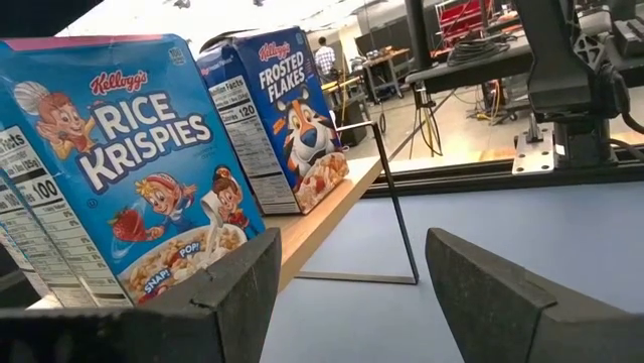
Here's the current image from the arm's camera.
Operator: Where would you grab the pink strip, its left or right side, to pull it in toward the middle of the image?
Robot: right
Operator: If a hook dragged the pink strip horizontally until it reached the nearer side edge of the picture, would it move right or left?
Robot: left
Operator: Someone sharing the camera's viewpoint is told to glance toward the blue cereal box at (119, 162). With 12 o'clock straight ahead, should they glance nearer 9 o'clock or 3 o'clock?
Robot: 9 o'clock
